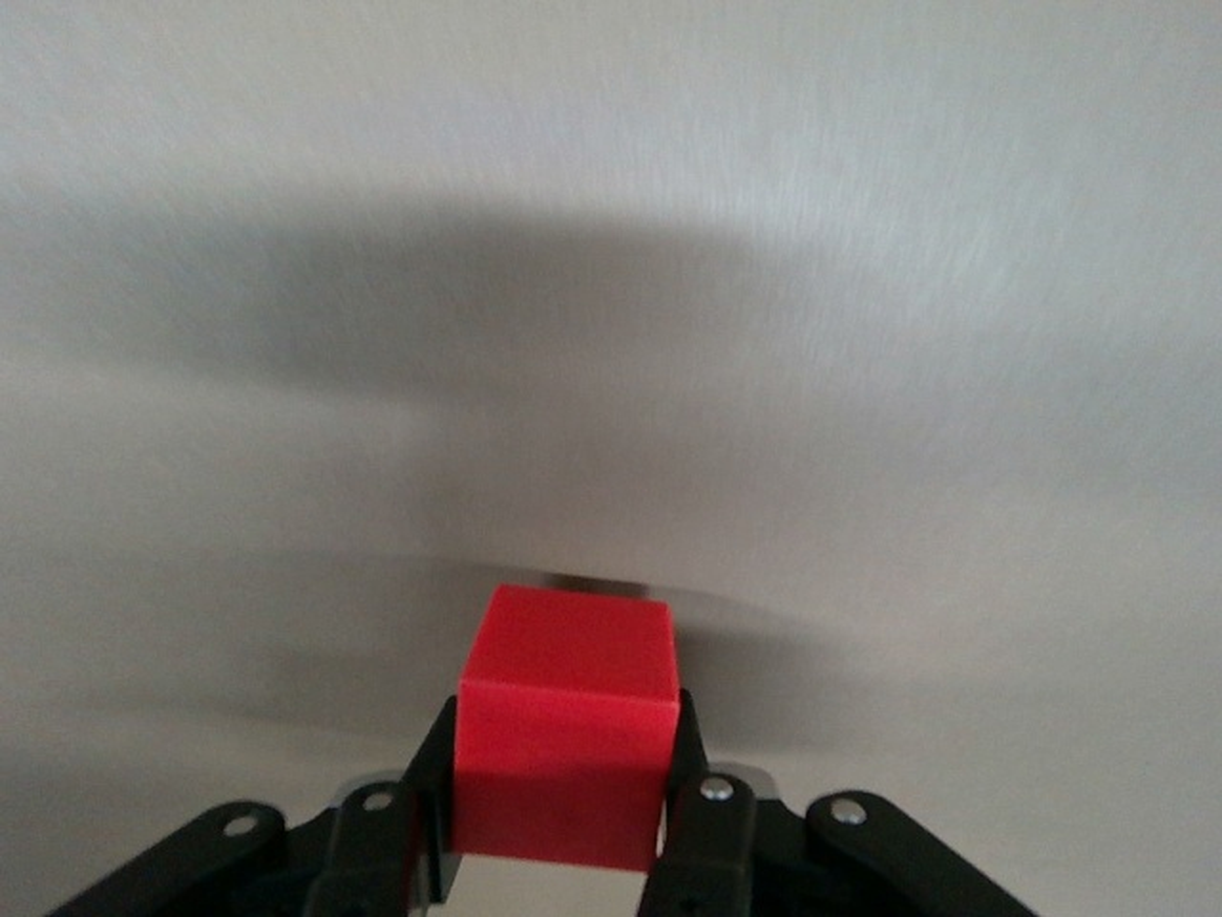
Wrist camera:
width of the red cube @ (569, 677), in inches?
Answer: About 1.4 in, judging by the image.
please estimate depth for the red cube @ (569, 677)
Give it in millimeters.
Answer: The depth is 121 mm.
